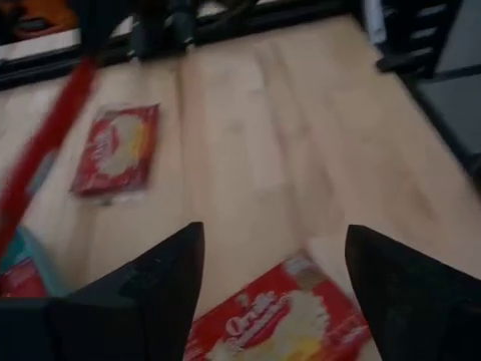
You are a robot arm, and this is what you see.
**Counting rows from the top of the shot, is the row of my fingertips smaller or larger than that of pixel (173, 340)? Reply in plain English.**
The row number is smaller for the fingertips.

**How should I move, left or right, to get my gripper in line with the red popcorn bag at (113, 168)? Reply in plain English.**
Hmm, left.

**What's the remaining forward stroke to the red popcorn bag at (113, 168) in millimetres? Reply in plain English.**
320 mm more.

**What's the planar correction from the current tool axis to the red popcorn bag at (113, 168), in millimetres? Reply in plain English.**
The gripper should go 196 mm to the left and 75 mm down.

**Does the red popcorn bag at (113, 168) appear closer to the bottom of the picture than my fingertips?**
No.

